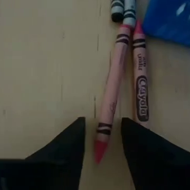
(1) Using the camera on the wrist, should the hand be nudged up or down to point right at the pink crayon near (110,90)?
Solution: up
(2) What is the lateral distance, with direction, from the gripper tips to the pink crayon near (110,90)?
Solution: right: 4 mm
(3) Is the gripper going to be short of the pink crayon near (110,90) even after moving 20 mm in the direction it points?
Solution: nope
